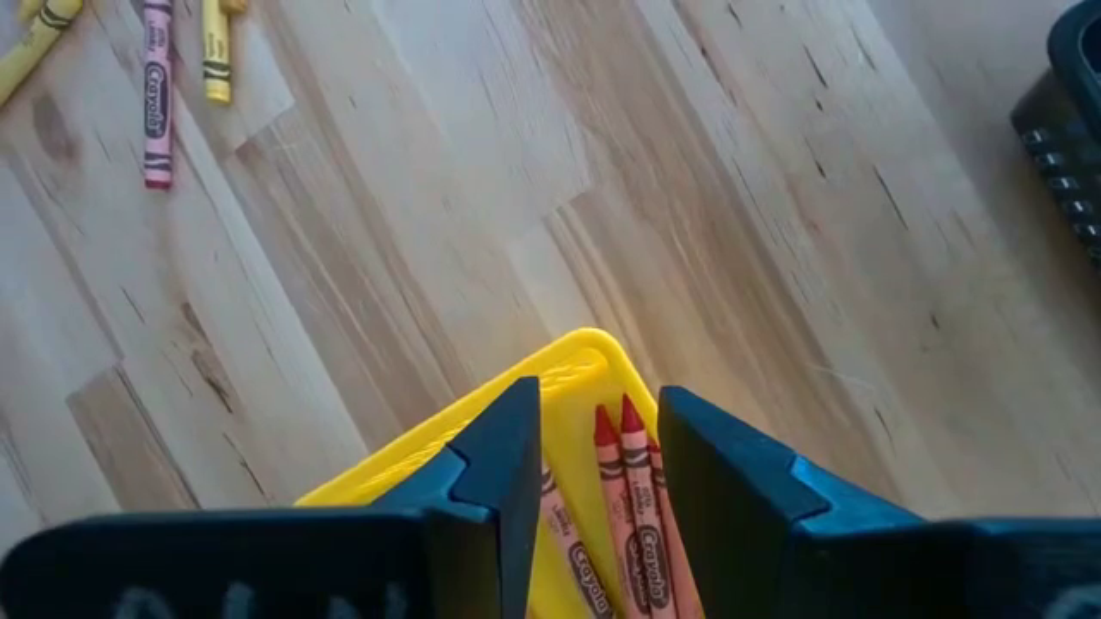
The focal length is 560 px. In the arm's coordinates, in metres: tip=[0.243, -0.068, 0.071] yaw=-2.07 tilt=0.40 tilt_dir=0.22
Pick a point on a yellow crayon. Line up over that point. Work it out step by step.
Yellow crayon: pixel (219, 61)
Going straight down, the gripper lands at: (632, 382)
Error right in the image ≈ -0.164 m
Error up in the image ≈ 0.106 m
Image right, in the arm's axes = (cos(yaw), sin(yaw)) = (cos(-2.07), sin(-2.07)) = (-0.479, -0.878)
Image up, in the arm's axes = (-sin(yaw), cos(yaw)) = (0.878, -0.479)
Move = error right * image right + error up * image up = -0.164 * (-0.479, -0.878) + 0.106 * (0.878, -0.479) = (0.172, 0.093) m
Target = tip + move = (0.243, -0.068) + (0.172, 0.093) = (0.415, 0.025) m
Distance to move = sqrt(0.172^2 + 0.093^2) = 0.196 m
Lined up already (within 0.02 m)? 0.196 >= 0.02, so no
